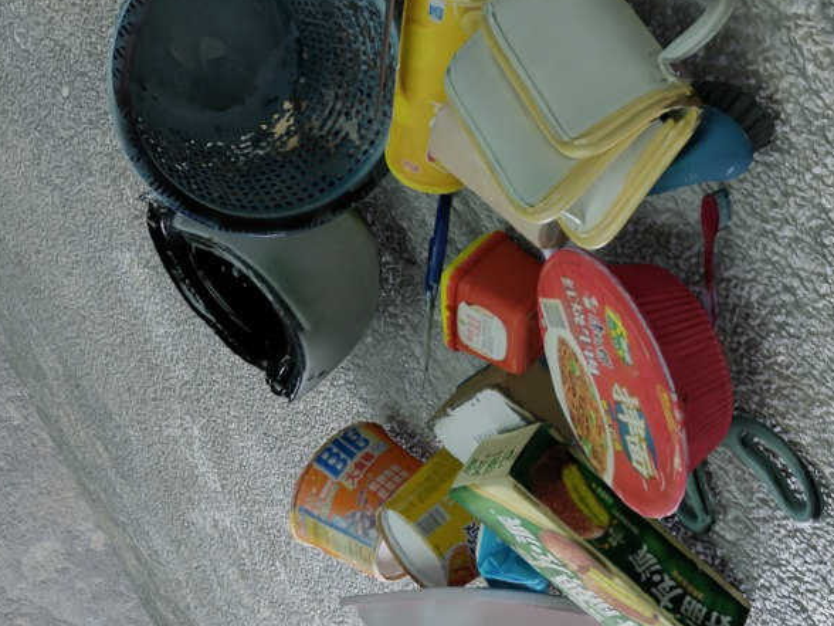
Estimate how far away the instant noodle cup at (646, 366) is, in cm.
88.5
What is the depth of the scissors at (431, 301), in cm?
105.0
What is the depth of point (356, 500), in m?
1.315
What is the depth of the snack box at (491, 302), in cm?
101.0
